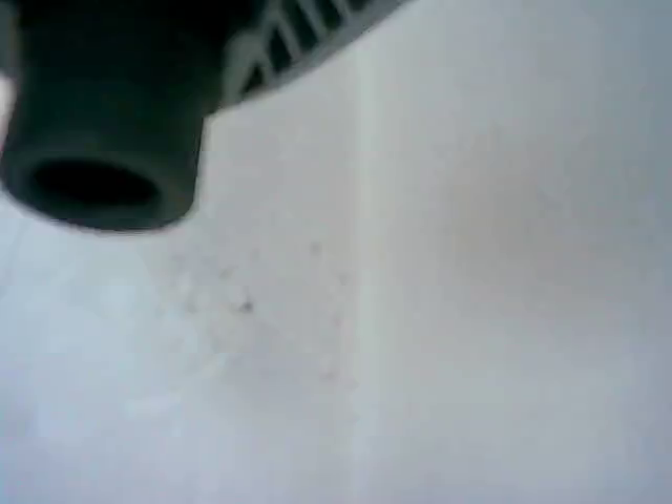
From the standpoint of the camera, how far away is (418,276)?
200 millimetres

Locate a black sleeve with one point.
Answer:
(105, 125)
